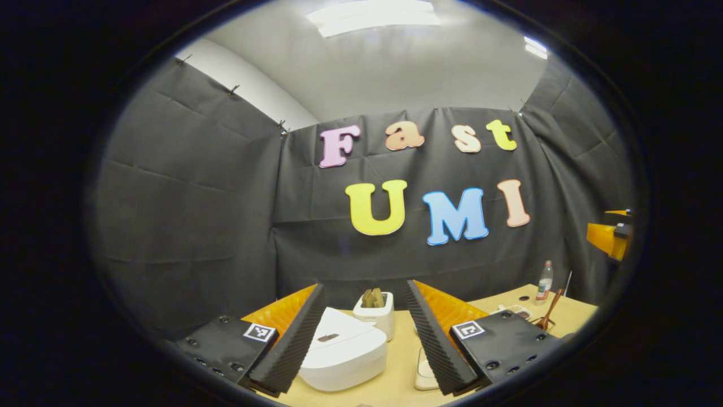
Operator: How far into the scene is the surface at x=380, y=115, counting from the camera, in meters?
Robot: 1.209 meters
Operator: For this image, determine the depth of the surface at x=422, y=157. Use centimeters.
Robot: 103.3 centimeters
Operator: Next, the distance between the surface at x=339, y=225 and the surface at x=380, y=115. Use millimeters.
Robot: 970 millimeters
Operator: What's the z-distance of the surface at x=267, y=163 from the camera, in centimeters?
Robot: 119.0 centimeters
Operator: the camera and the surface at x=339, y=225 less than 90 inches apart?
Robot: Yes
